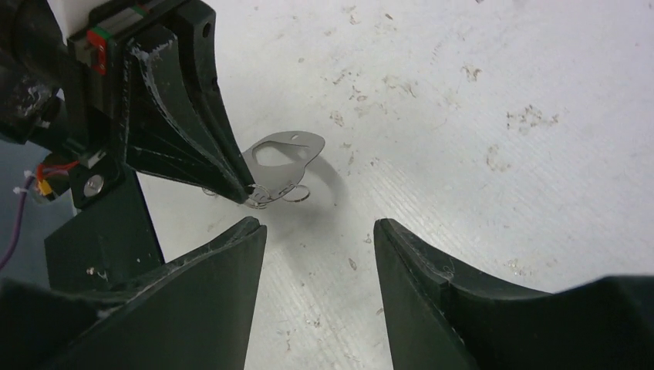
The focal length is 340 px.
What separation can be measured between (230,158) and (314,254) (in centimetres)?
11.9

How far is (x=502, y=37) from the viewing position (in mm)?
318

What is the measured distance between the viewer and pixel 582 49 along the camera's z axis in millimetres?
287

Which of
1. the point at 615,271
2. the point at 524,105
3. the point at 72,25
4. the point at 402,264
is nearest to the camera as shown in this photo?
the point at 402,264

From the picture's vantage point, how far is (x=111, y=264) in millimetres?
353

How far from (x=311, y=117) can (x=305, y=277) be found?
0.16 metres

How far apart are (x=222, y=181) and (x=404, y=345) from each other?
0.522ft

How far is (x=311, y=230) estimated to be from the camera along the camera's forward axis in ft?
0.98

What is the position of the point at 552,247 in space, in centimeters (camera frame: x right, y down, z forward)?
(16.2, 4.5, 23.5)

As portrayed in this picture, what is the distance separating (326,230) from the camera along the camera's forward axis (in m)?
0.29

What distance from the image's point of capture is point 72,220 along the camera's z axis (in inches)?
15.76

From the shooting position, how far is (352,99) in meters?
0.34

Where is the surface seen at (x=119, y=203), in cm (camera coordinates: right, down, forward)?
(-23.9, 2.3, 38.7)

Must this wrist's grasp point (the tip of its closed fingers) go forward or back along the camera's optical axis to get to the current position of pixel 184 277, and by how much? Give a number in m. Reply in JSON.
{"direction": "back", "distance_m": 0.069}

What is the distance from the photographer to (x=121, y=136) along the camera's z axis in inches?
7.25

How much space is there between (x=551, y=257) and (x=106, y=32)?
290 mm

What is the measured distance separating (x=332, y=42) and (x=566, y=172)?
270 millimetres

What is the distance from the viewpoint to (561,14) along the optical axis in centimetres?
30.8

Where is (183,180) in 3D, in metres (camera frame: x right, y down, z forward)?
(-0.093, -0.002, 0.222)

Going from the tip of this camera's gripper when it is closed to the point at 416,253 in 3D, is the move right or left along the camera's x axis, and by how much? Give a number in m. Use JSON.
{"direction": "right", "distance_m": 0.030}

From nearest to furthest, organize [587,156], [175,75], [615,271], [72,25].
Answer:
1. [72,25]
2. [175,75]
3. [615,271]
4. [587,156]

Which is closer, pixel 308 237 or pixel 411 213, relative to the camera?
pixel 411 213

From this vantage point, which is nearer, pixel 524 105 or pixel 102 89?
pixel 102 89

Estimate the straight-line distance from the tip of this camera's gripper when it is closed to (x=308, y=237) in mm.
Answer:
151

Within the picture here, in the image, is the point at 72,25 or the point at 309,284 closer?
the point at 72,25

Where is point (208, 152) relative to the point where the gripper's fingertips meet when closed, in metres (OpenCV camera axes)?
(-0.065, -0.037, 0.047)

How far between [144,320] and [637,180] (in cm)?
31.1
